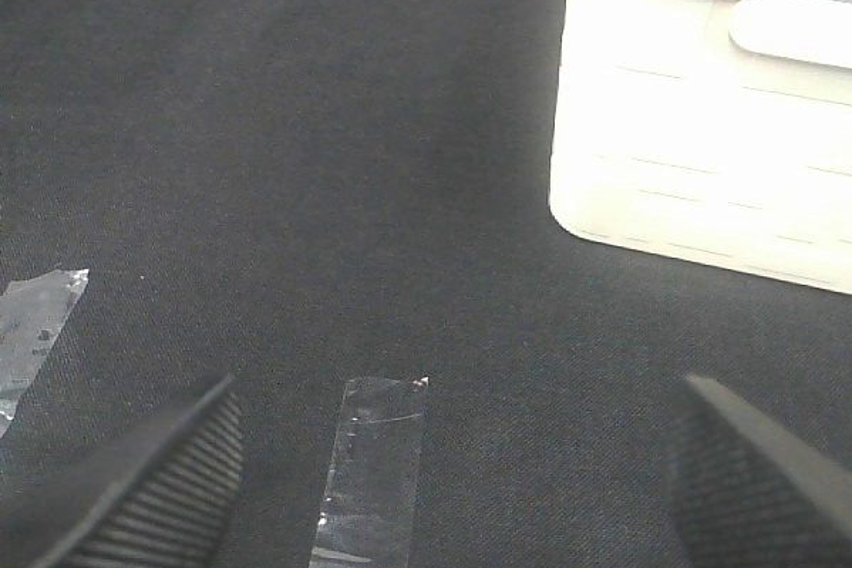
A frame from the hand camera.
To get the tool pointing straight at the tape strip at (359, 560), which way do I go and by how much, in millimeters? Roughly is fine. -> I'd say 41 millimeters to the left and 179 millimeters down.
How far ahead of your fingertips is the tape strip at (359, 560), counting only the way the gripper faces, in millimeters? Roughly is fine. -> 153 millimeters along the approach axis.
